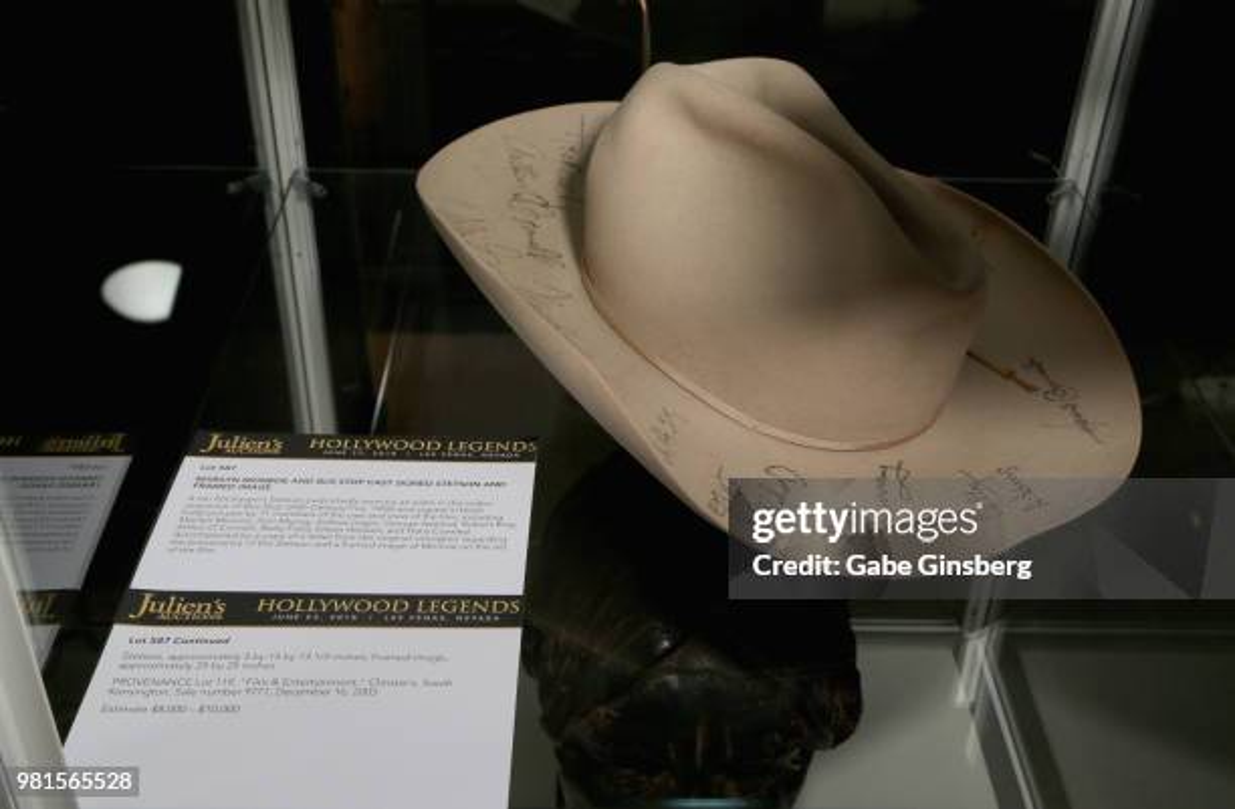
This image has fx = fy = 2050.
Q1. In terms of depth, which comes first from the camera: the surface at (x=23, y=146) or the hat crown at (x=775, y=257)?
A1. The hat crown at (x=775, y=257)

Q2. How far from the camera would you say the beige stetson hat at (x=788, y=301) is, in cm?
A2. 91.6 cm

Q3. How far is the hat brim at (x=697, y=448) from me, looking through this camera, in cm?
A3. 92.2 cm

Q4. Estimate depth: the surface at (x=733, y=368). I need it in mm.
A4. 935 mm

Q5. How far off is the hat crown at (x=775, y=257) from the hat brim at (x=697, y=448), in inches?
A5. 3.7 in

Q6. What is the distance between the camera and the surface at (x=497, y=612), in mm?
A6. 934 mm

